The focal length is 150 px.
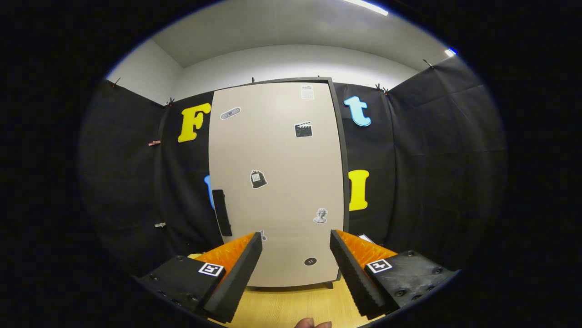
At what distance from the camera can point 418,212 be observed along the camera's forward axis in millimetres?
712

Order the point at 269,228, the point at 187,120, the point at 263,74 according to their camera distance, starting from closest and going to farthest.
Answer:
the point at 269,228 → the point at 187,120 → the point at 263,74

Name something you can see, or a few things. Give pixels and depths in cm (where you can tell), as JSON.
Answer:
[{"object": "wooden floor", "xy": [291, 305]}, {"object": "dark vertical handle", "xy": [222, 212]}, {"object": "shoe cabinet", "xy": [277, 182], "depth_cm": 31.7}, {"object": "black cloth wall", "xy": [423, 173], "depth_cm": 69.9}]

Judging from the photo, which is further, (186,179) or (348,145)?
(348,145)

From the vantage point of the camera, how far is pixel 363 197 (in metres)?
0.896

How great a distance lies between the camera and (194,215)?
710 millimetres

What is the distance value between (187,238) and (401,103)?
1850 mm

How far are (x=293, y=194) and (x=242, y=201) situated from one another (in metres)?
0.115

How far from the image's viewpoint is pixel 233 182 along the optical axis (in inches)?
12.08

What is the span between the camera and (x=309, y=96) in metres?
0.327

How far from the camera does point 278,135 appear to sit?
32.0 cm

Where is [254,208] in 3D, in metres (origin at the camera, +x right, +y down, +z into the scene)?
(-0.089, 0.098, 0.310)

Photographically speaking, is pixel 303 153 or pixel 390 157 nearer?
pixel 303 153

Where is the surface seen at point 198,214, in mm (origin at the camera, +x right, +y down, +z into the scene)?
(-567, 301, 716)

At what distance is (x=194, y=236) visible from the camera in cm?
70.7

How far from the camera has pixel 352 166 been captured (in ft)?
2.909

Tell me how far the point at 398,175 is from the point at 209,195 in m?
1.245

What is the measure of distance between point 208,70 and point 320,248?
1.491 metres
